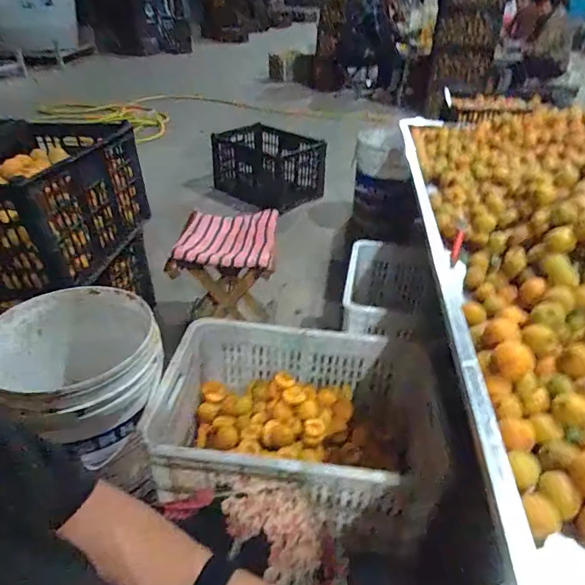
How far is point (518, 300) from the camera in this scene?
827mm

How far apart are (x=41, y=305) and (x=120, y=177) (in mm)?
518

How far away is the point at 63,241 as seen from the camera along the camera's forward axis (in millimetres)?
1033

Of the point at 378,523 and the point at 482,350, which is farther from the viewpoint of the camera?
the point at 378,523

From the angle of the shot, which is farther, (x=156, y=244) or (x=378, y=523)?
(x=156, y=244)

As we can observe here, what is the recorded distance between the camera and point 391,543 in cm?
82.3

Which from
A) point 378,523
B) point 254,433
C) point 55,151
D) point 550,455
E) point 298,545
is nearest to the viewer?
point 298,545

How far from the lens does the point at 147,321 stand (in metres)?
0.905

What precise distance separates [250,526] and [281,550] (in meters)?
0.037

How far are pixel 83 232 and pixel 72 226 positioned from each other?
41 mm

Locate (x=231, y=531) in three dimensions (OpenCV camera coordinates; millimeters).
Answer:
(-59, 233, 434)

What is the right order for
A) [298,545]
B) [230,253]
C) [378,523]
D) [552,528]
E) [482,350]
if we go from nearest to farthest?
[298,545]
[552,528]
[482,350]
[378,523]
[230,253]

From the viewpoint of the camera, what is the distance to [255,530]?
434 mm

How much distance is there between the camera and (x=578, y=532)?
1.671 feet

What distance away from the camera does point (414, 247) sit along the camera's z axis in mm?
1346

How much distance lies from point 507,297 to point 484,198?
35.7 cm

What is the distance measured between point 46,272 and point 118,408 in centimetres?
46.0

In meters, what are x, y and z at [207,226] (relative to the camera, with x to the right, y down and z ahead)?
(-0.238, -0.186, 1.245)

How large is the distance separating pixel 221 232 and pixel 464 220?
2.093 ft

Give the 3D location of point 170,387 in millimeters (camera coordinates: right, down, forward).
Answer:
(-243, 190, 885)

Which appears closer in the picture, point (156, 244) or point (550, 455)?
point (550, 455)

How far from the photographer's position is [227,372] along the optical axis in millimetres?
1096

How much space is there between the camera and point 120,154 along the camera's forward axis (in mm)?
1287
